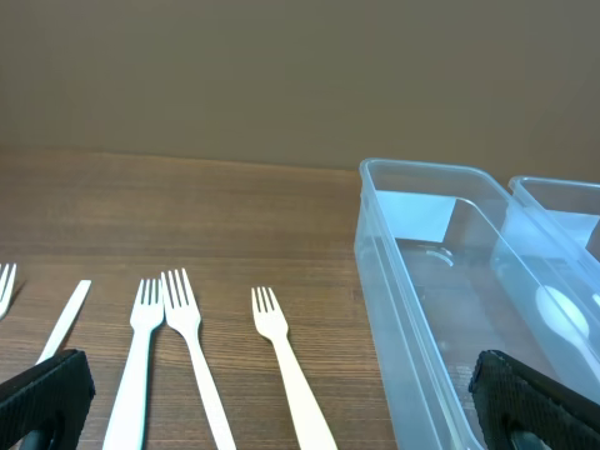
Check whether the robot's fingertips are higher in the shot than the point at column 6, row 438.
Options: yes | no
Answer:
yes
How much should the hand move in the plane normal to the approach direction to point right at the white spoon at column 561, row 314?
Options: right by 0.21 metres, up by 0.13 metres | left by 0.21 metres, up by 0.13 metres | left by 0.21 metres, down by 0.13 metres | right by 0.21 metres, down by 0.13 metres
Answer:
right by 0.21 metres, down by 0.13 metres
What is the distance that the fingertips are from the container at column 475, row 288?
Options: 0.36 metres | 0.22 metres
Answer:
0.36 metres
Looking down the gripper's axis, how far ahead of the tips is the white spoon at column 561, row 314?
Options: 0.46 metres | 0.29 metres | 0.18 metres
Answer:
0.18 metres
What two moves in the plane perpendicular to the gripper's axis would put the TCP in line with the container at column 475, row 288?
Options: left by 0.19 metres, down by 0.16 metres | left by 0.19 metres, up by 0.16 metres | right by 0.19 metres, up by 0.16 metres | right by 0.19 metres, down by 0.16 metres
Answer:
right by 0.19 metres, down by 0.16 metres
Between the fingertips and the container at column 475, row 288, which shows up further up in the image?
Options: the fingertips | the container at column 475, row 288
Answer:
the container at column 475, row 288
